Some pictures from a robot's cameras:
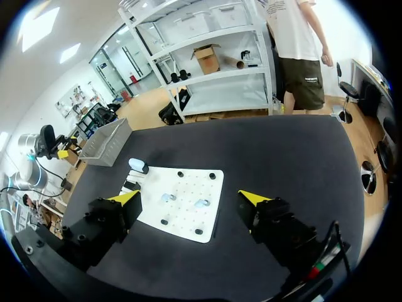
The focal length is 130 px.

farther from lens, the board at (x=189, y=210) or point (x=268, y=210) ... the board at (x=189, y=210)
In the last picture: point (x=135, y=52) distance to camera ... 110 inches
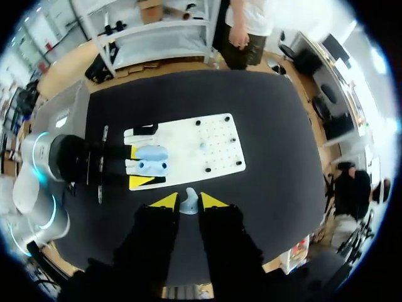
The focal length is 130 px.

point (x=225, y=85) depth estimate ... 15 inches
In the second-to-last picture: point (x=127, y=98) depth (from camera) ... 157 inches
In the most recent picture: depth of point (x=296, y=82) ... 56 inches
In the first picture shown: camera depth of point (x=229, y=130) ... 14 inches
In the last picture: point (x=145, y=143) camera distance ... 13 inches
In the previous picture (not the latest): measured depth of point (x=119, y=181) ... 16 inches
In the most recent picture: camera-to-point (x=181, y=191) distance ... 12 inches
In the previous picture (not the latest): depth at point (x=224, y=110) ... 58 inches
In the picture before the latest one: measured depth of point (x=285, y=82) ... 31 inches
